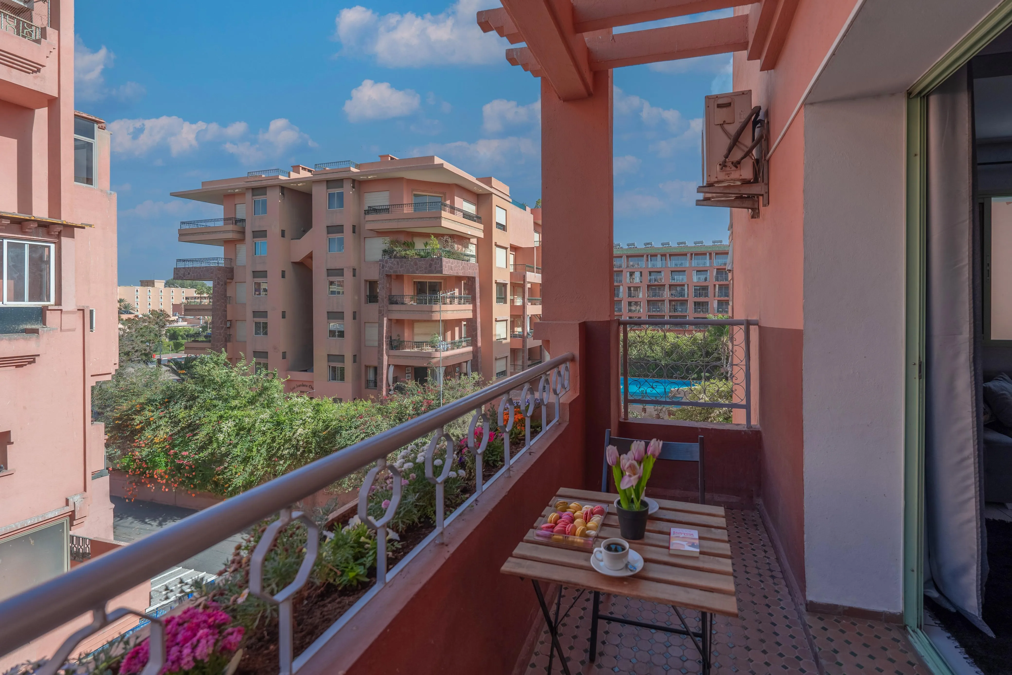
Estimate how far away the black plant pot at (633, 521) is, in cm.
169.2
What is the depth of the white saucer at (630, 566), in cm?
151.0
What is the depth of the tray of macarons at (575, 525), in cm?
177.0
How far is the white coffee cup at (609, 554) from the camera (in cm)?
149.5
